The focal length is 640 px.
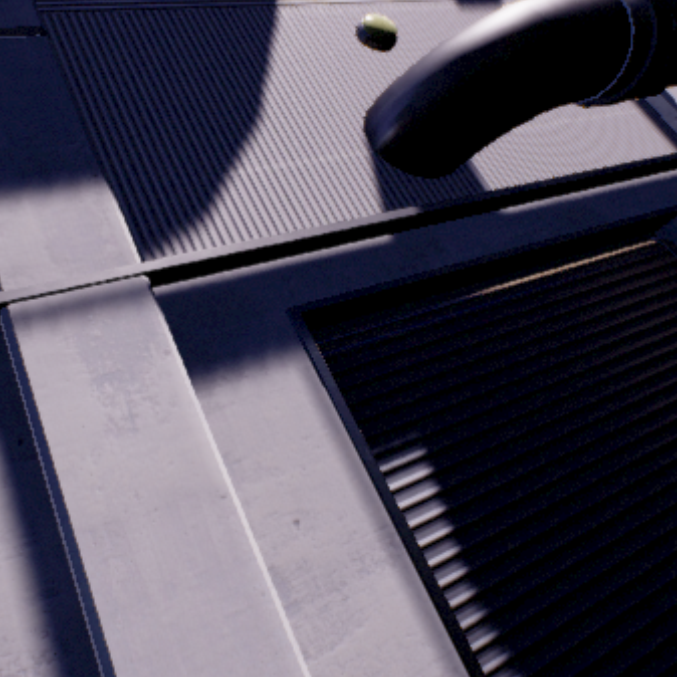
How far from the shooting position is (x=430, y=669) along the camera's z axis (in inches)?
161

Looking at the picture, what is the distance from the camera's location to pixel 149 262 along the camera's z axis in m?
4.26

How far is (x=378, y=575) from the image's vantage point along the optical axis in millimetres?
4213

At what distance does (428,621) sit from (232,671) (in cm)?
134

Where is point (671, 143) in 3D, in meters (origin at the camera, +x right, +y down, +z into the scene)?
(3.86, -2.36, 8.20)

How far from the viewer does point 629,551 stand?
17.9 feet

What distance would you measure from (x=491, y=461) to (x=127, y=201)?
3464 mm

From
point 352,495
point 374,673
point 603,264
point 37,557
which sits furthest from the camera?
point 603,264

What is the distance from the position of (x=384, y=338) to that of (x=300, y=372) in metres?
1.08

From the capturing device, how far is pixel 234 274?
190 inches

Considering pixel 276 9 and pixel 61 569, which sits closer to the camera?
pixel 61 569

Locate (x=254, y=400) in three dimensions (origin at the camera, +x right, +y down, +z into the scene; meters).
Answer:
(-0.61, 0.41, 4.40)

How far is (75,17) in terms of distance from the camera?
214 inches

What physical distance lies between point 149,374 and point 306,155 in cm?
275

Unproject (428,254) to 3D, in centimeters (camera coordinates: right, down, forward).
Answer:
(73, -76, 573)

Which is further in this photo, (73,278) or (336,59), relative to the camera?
(336,59)

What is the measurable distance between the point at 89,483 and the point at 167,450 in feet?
1.59

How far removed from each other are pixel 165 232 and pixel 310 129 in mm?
1951

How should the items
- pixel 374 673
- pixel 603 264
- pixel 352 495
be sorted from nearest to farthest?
1. pixel 374 673
2. pixel 352 495
3. pixel 603 264

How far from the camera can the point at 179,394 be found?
397 centimetres

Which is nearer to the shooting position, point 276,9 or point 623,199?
point 276,9

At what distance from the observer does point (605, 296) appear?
6.83 metres

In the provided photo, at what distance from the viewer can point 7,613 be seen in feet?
10.7
